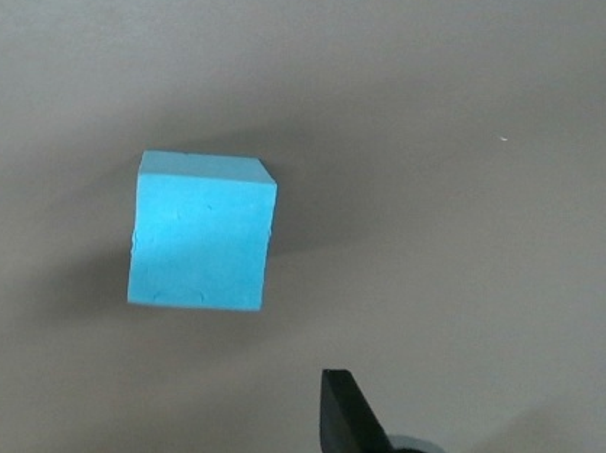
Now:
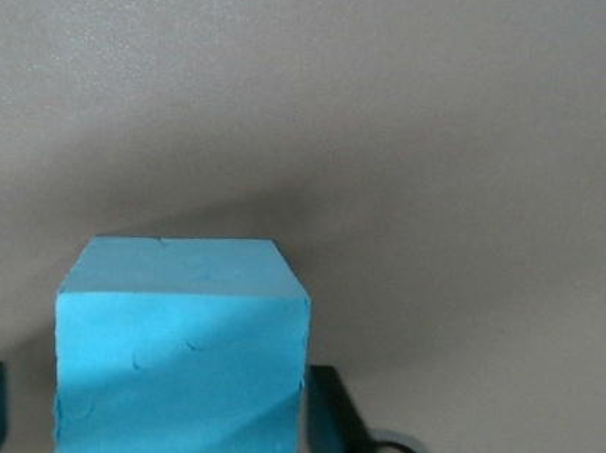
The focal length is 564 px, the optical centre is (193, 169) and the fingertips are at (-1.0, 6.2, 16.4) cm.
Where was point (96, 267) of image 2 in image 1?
[155, 163]
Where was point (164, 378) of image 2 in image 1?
[194, 224]
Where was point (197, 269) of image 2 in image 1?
[213, 168]
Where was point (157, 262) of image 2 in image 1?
[190, 163]
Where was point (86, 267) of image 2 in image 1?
[149, 163]
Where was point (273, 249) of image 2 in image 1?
[258, 162]
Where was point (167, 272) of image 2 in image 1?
[196, 169]
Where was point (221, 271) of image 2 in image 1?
[227, 169]
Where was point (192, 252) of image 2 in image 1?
[209, 160]
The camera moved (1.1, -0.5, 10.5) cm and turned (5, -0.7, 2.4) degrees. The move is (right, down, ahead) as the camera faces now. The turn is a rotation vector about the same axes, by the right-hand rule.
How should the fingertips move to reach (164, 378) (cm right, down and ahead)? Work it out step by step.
In image 1: (194, 224)
Lens distortion: small
With the camera's turn undone = (194, 224) rotated by (-5, 0.7, -2.4) degrees = (204, 274)
Disparity in y = 274 - 378 = -104 px
Pixels from centre = 274 - 169 = 105 px
Depth = (focal length * move down - pixels from centre * move ahead) / disparity = (564 * (-0.5) - 105 * 10.5) / (-104) = (-282 - 1102.5) / (-104) = -1384.5 / (-104) = 13.3 cm
Right of the camera = (x - centre x) * depth / focal length = (164 - 193) * 13.3 / 564 = -0.7 cm
Down from the camera = (y - centre y) * depth / focal length = (378 - 169) * 13.3 / 564 = 4.9 cm
Offset = (right, down, depth) - fingertips = (-0.7, 4.9, 13.3) - (-1.0, 6.2, 16.4) = (0.3, -1.3, -3.1) cm
Between the fingers? maybe
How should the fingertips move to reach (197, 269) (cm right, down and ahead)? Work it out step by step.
In image 1: (213, 168)
Lens distortion: small
With the camera's turn undone = (213, 168) rotated by (-5, 0.7, -2.4) degrees = (221, 216)
Disparity in y = 216 - 269 = -53 px
Pixels from centre = 216 - 169 = 47 px
Depth = (focal length * move down - pixels from centre * move ahead) / disparity = (564 * (-0.5) - 47 * 10.5) / (-53) = (-282 - 493.5) / (-53) = -775.5 / (-53) = 14.6 cm
Right of the camera = (x - centre x) * depth / focal length = (197 - 193) * 14.6 / 564 = 0.1 cm
Down from the camera = (y - centre y) * depth / focal length = (269 - 169) * 14.6 / 564 = 2.6 cm
Offset = (right, down, depth) - fingertips = (0.1, 2.6, 14.6) - (-1.0, 6.2, 16.4) = (1.1, -3.6, -1.8) cm
Between the fingers? no
